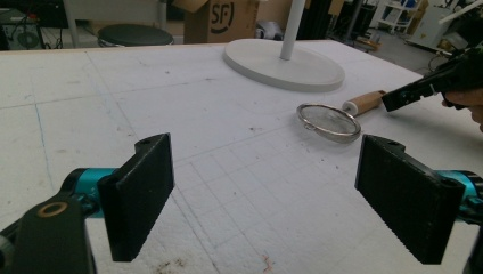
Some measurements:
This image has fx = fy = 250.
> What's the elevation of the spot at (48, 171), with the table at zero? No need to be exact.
0 mm
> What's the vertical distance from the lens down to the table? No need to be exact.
139 mm
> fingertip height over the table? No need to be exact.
70 mm
